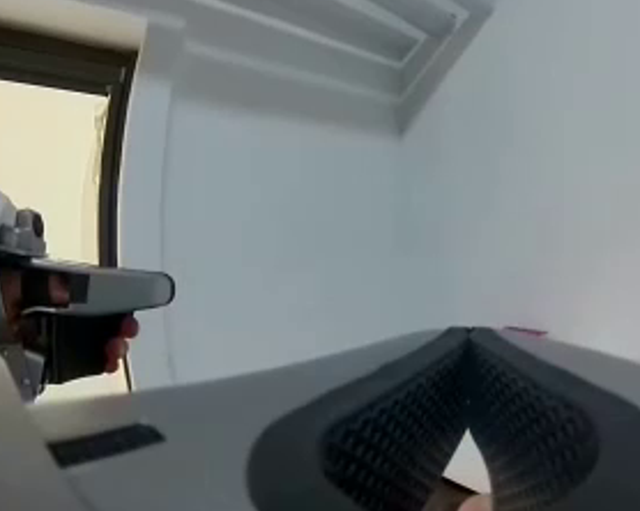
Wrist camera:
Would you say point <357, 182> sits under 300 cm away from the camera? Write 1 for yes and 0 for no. 1
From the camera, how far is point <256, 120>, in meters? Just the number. 1.177
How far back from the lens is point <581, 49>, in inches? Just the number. 28.4
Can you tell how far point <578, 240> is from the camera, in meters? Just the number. 0.855
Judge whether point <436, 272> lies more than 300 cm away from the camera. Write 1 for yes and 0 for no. 0
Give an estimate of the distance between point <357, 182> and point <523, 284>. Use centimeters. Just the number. 74.2
